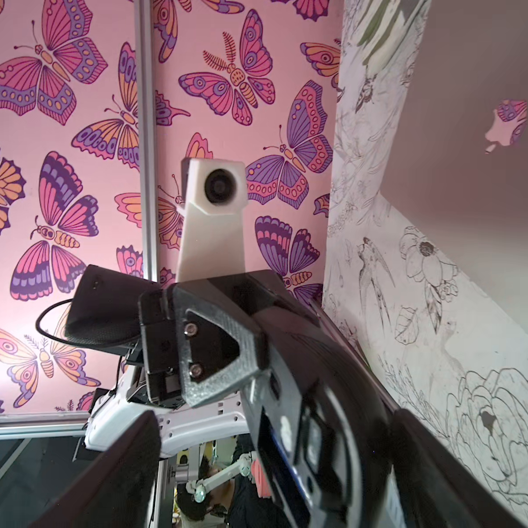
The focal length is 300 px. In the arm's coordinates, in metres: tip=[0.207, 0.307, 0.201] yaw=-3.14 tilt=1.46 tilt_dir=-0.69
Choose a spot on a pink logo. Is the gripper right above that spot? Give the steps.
Pink logo: at (511, 112)
Spot straight below the gripper: (287, 427)
Offset right in the image ≈ -0.066 m (measured parallel to the ground, though from here the point appears right of the landing spot)
Offset up in the image ≈ 0.179 m
Image right, in the arm's axes = (cos(yaw), sin(yaw)) = (cos(-3.14), sin(-3.14)) = (-1.000, -0.002)
Image up, in the arm's axes = (-sin(yaw), cos(yaw)) = (0.002, -1.000)
Move = offset right × image right + offset up × image up = -0.066 × (-1.000, -0.002) + 0.179 × (0.002, -1.000) = (0.066, -0.179) m
New position = tip + move = (0.207, 0.307) + (0.066, -0.179) = (0.273, 0.128) m
Length of the move = √(0.066² + (-0.179)²) = 0.191 m
Lined up (within 0.02 m)? 0.191 ≥ 0.02, so no
